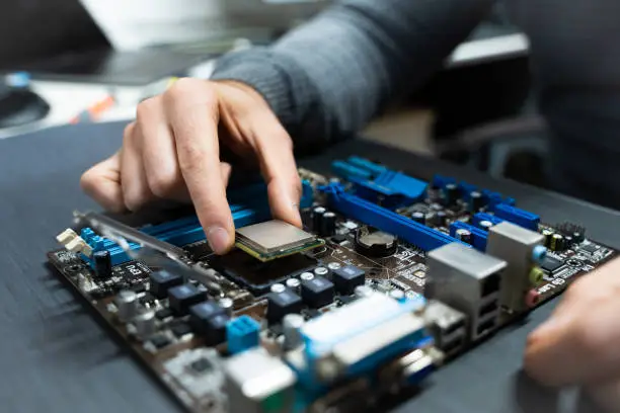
### Along whichever side is longest, how long is the blue connector at <385, 220>? Tell me briefly.
8.2 cm end to end.

